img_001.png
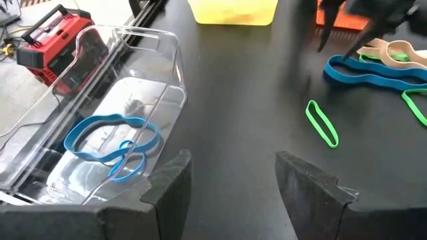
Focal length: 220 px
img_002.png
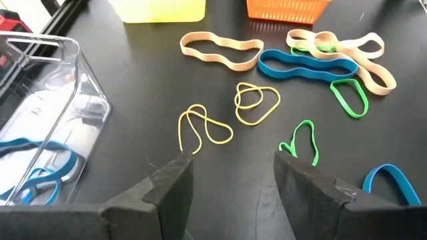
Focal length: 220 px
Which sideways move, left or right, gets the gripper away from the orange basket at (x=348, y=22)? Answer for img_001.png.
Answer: Left
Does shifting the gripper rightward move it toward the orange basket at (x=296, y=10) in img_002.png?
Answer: Yes
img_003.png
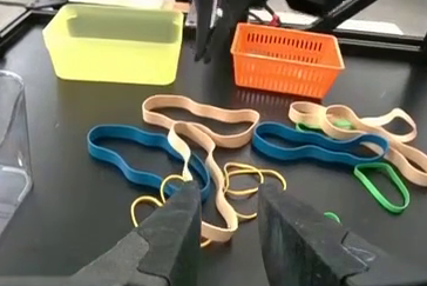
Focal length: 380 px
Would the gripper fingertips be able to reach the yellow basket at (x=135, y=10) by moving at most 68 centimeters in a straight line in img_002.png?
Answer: Yes
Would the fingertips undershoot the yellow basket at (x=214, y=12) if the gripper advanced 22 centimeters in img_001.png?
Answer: Yes
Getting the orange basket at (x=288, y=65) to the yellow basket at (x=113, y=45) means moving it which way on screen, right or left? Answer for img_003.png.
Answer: Left
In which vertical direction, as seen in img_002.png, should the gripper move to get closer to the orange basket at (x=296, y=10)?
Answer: Up
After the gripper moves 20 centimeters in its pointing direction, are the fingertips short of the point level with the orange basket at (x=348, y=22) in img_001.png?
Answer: Yes
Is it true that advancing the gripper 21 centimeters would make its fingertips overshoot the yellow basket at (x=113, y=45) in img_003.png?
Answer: No
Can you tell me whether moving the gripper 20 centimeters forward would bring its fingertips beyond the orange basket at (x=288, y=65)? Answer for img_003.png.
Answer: No
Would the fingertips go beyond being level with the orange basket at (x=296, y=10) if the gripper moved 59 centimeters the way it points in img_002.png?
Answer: Yes
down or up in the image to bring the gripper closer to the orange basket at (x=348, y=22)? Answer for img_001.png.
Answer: Up
